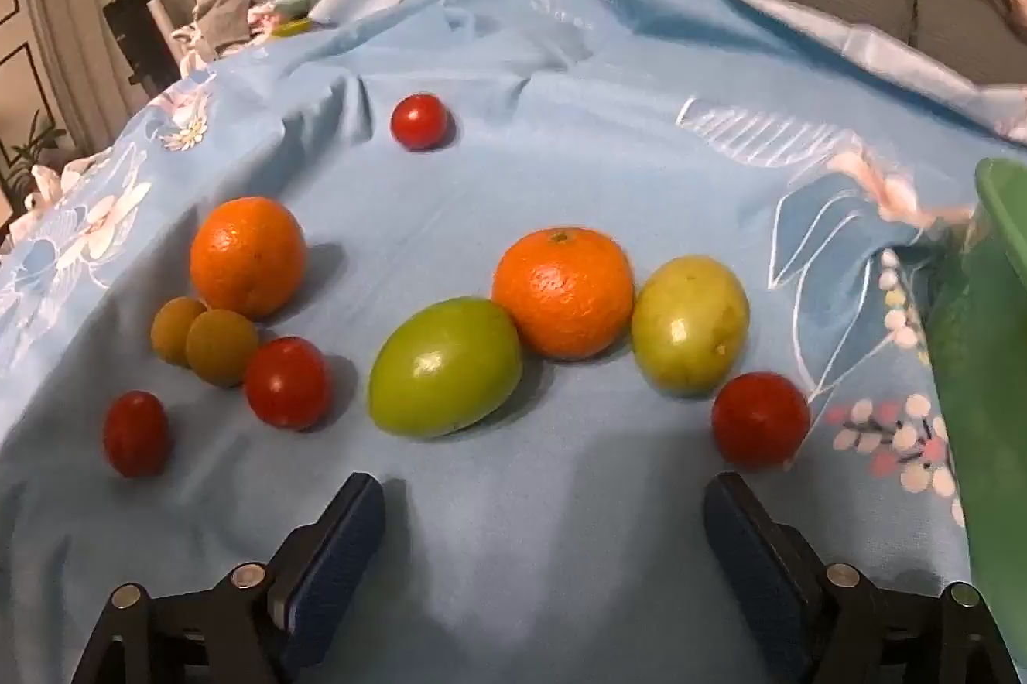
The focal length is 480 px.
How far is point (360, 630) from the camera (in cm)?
9.2
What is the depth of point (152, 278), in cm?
14.3
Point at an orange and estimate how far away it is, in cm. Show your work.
Location: (563, 282)
Edge pixels: (528, 235), (609, 344)
Apparent size = √((609 - 528)² + (344 - 235)²) = 136 px
Real size ≈ 3.9 cm
Distance from the camera = focal length · real size / apparent size = 480 · 3.9 / 136 = 13.8 cm
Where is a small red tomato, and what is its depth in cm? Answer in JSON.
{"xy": [761, 415], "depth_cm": 11.1}
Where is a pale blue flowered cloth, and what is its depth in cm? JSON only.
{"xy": [546, 652], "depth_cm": 9.0}
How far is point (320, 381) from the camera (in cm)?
12.7
